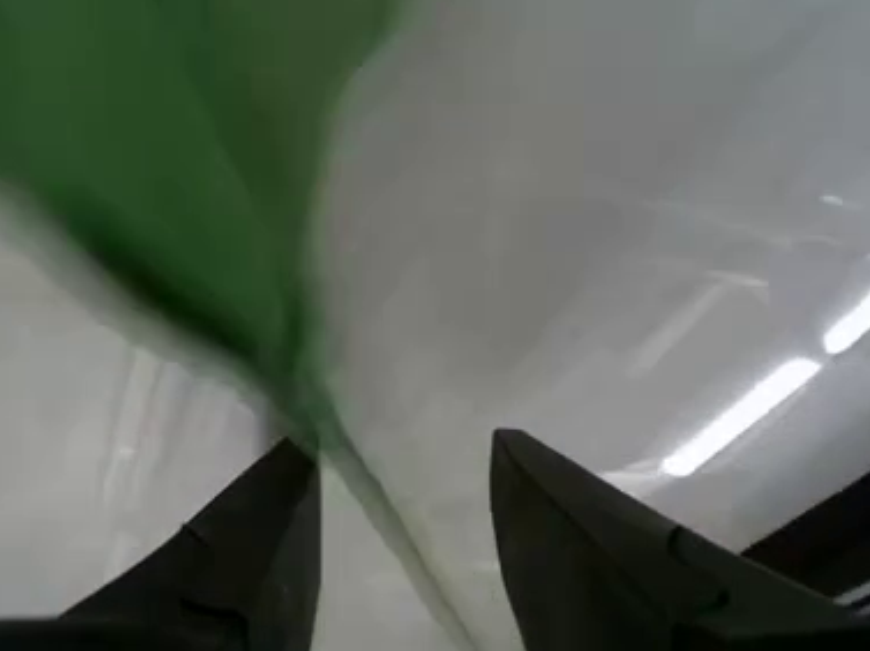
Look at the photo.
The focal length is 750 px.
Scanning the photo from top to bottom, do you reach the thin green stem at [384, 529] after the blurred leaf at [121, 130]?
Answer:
yes
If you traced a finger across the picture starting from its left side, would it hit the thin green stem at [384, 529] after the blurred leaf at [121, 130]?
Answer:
yes
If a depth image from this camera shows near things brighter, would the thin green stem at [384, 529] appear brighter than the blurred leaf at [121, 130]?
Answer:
no
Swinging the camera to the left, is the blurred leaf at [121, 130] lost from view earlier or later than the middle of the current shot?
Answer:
later
